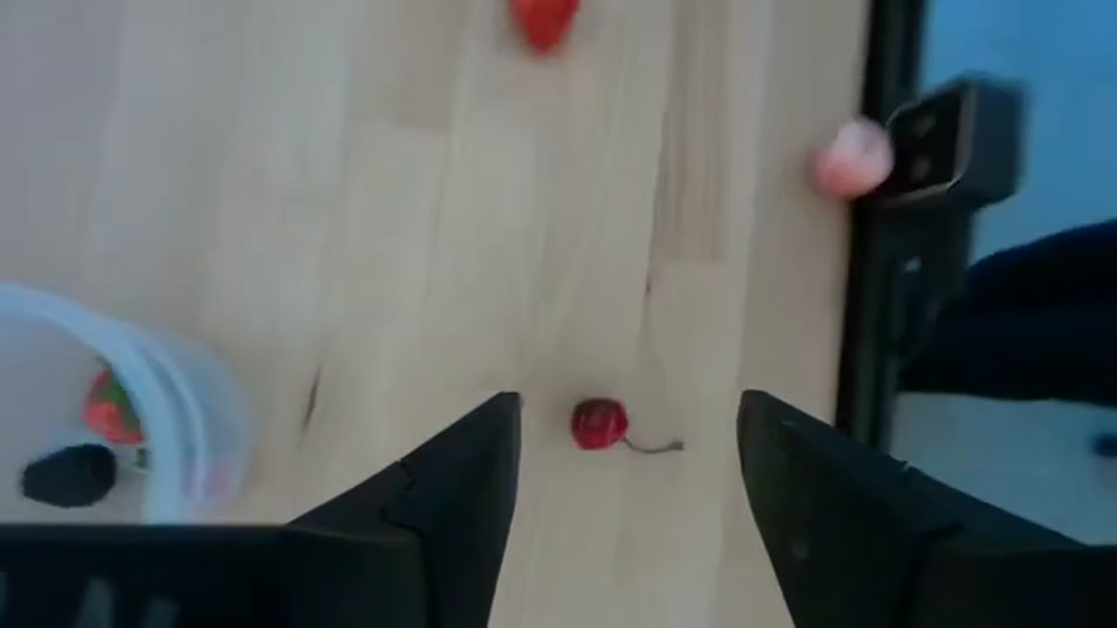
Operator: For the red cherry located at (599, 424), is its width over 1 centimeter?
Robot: yes
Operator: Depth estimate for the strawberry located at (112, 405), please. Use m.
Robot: That's 0.198 meters.
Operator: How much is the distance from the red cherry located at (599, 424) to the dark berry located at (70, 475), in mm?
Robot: 200 millimeters
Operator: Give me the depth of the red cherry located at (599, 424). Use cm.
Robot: Approximately 23.6 centimeters.
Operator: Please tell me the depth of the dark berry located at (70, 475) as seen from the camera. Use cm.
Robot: It's 20.7 centimeters away.
